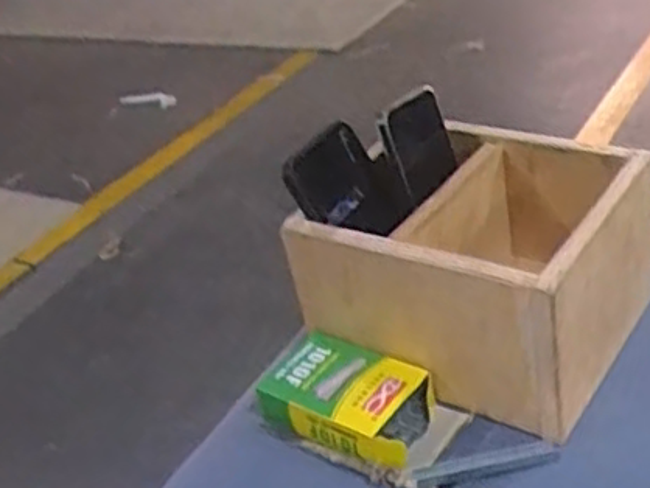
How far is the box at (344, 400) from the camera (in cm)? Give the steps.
Endpoints: (265, 371), (427, 428)
True size ~ 12.2 cm
Size in pixels = sqrt((427 - 265)**2 + (428 - 371)**2) = 172 px
Focal length ~ 870 px
Depth = focal length * true size / size in pixels = 870 * 12.2 / 172 = 61.7 cm
